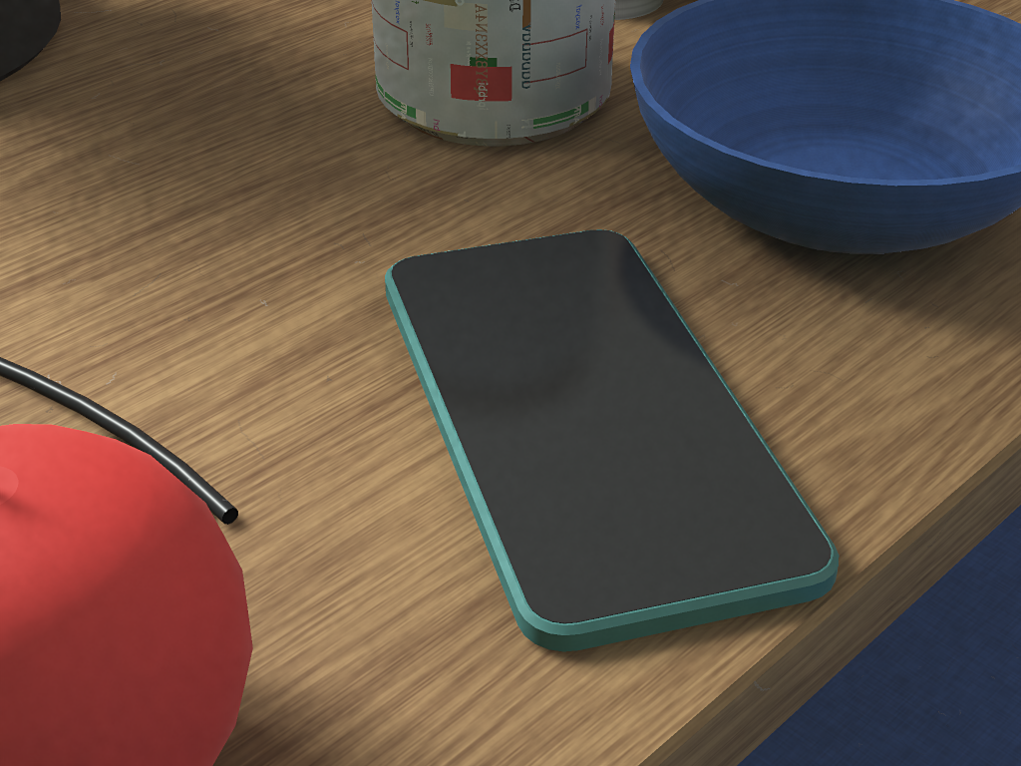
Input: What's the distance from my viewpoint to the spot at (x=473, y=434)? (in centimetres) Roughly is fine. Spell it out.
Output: Thirty-eight centimetres.
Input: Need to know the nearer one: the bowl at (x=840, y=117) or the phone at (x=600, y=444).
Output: The phone.
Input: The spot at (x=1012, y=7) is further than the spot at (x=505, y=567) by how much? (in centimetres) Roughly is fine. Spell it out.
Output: Twenty-seven centimetres.
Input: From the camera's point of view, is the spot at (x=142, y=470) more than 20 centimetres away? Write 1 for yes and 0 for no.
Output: 1
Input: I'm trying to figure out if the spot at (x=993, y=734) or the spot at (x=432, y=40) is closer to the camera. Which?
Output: The spot at (x=432, y=40).
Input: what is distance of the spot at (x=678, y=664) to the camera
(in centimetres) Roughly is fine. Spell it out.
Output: Thirty-three centimetres.
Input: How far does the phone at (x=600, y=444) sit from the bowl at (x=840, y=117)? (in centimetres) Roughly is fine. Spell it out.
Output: Twenty centimetres.
